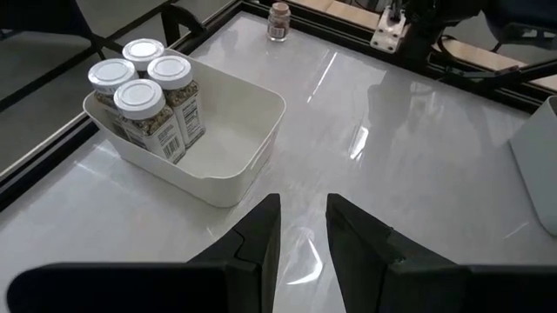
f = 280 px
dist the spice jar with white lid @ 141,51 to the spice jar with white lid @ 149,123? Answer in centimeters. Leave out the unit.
8.6

